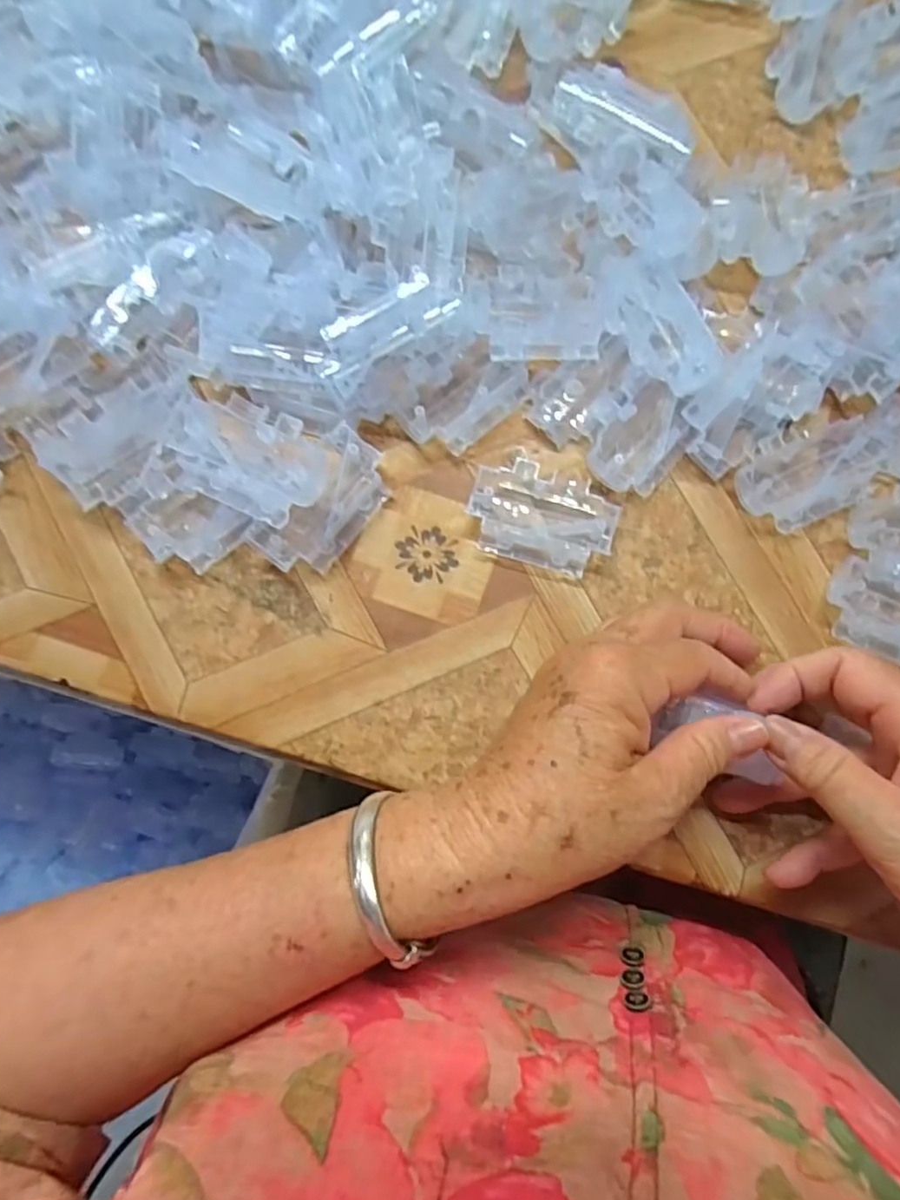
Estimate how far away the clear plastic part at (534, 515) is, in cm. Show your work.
Endpoints: (471, 491), (613, 537)
True span ≈ 7.0 cm
Span in the image = √((613 − 471)² + (537 − 491)²) = 149 px
Focal length ≈ 630 px
Depth = focal length × true span / span in the image = 630 × 7.0 / 149 = 29.6 cm
